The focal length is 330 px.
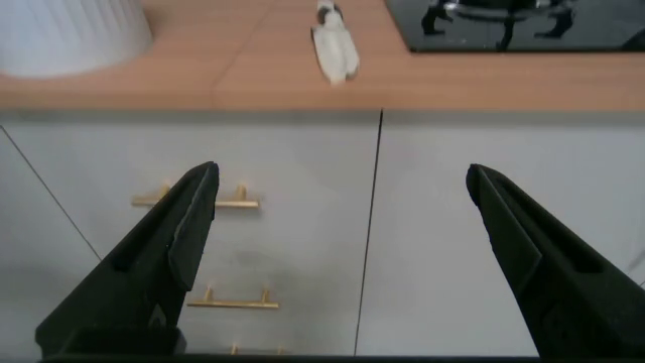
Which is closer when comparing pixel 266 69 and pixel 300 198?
pixel 266 69

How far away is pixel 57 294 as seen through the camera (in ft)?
2.117

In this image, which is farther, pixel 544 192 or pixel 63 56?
pixel 544 192

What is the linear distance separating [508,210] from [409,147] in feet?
0.904

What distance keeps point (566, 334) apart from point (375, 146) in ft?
0.990

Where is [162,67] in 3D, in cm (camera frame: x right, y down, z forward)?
(-16.2, -11.7, 33.5)

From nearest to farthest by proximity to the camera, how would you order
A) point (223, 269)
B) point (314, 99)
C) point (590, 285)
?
point (590, 285)
point (314, 99)
point (223, 269)

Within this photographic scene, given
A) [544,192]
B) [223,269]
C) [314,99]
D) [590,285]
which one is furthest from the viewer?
[223,269]

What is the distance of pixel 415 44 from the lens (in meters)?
0.357

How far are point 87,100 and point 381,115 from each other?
0.289m

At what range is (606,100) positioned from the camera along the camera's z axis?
12.21 inches

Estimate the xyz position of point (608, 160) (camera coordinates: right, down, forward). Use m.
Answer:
(0.338, -0.024, 0.382)

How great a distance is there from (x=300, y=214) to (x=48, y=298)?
0.596 meters

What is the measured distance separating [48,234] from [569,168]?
0.724m

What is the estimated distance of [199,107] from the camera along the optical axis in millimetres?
319

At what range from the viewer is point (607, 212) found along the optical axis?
1.470 feet

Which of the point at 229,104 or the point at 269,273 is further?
the point at 269,273

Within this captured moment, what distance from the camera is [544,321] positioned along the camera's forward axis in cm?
8.2

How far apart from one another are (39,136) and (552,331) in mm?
468

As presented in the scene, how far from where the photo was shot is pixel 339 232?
19.10 inches

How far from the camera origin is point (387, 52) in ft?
1.150

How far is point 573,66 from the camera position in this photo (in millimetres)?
334

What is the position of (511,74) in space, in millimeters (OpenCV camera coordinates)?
(187, -105, 320)
